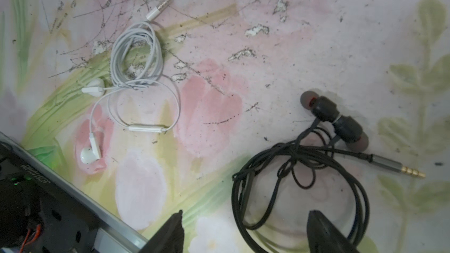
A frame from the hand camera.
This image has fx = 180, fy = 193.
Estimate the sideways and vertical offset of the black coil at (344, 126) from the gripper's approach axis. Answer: right: 57 mm; up: 38 mm
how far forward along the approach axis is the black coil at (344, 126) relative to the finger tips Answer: about 30 mm
